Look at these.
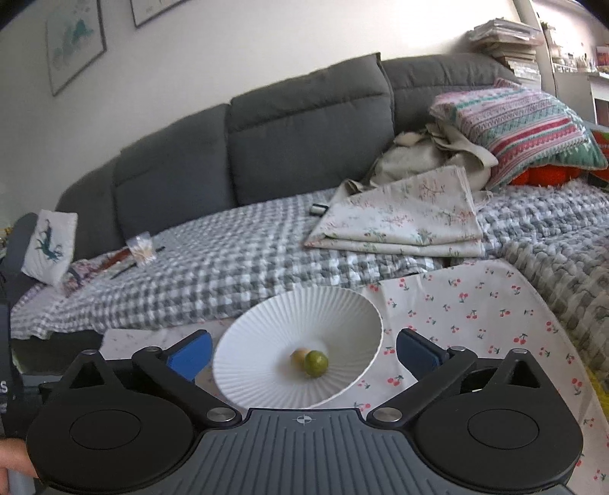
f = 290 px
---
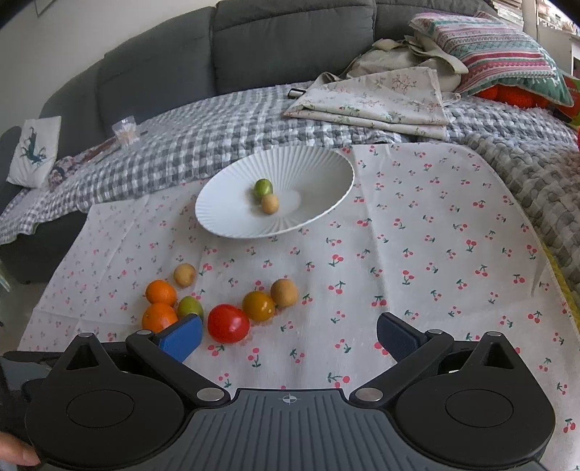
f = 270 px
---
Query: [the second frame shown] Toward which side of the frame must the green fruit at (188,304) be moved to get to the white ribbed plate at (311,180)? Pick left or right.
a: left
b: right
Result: b
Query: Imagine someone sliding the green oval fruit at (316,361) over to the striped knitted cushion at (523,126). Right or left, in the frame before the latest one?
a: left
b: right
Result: b
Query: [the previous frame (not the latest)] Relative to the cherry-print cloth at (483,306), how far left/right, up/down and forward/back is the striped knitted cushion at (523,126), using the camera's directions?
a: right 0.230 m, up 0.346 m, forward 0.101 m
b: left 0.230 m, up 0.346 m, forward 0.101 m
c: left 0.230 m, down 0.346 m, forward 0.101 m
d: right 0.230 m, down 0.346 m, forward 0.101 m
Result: a
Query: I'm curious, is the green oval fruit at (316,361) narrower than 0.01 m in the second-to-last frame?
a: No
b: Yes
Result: a
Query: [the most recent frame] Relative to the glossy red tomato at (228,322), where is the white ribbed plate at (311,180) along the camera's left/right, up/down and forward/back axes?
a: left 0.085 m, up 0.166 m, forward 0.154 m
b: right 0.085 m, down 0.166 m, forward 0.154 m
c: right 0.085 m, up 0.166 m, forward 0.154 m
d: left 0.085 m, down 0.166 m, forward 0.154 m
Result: c
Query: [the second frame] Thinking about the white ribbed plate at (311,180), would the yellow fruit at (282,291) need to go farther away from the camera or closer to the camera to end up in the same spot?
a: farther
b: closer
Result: a
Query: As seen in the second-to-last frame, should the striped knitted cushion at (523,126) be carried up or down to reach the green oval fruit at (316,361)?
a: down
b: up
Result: a
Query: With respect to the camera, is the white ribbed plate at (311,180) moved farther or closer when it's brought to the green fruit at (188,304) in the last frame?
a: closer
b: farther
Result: a
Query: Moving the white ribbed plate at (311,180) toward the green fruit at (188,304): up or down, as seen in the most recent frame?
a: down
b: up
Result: a
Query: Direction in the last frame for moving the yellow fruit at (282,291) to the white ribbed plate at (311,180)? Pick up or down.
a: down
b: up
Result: b
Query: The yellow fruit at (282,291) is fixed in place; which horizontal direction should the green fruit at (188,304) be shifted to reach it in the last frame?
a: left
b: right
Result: b
